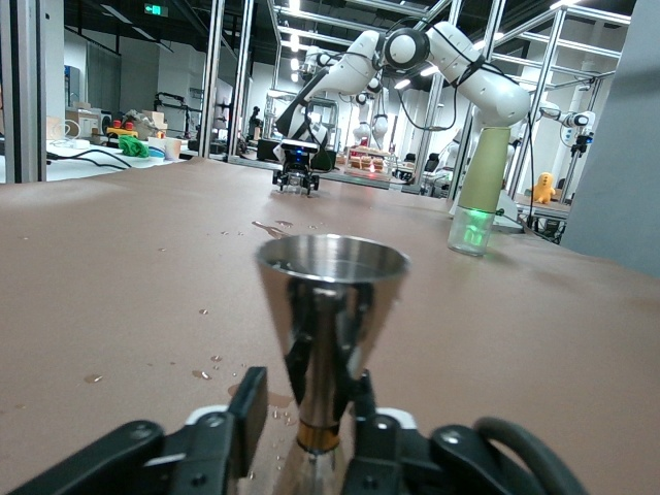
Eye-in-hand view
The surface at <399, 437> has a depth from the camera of eleven centimetres.
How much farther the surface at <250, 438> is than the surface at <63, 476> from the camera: four centimetres.
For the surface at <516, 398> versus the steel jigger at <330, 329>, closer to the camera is the steel jigger at <330, 329>.
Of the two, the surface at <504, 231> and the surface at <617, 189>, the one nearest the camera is the surface at <504, 231>.
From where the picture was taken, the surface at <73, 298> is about thirty-two centimetres away.
